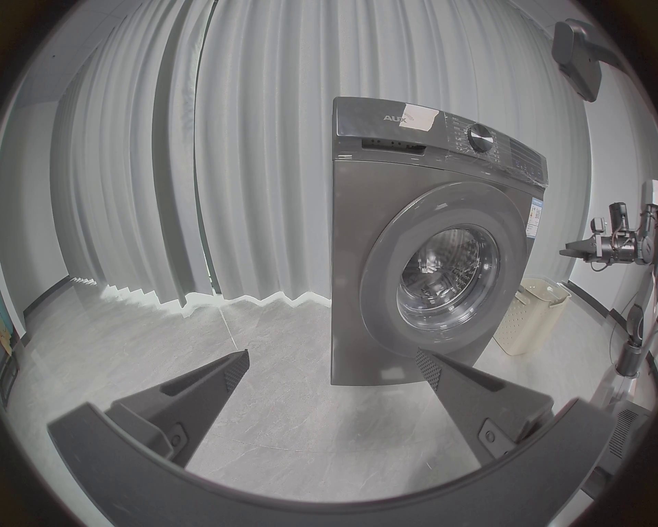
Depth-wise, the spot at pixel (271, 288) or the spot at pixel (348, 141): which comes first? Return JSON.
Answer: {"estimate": "spot at pixel (348, 141)"}
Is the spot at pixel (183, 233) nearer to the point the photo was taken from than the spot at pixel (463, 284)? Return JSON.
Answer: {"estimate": false}
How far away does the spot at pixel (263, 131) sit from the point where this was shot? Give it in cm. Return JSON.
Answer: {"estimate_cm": 70.4}
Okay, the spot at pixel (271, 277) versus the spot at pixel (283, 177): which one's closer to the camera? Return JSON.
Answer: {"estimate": "spot at pixel (283, 177)"}
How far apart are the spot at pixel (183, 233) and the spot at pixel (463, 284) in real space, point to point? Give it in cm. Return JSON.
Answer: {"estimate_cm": 135.4}
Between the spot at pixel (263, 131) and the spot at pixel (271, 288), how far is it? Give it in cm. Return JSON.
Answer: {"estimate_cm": 87.1}
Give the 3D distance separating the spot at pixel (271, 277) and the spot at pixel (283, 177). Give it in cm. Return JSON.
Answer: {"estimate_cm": 57.7}
